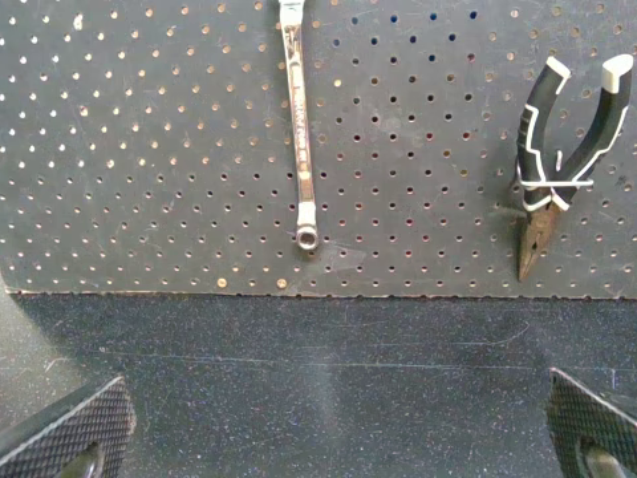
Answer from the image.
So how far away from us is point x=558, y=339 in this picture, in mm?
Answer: 308 mm or so.
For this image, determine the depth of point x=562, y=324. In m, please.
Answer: 0.319 m from the camera.
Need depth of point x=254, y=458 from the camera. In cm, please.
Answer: 24.6 cm or so.
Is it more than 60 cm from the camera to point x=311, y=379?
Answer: No.
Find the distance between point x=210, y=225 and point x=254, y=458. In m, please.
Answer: Approximately 0.183 m.
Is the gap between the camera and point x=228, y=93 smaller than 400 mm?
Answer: Yes.
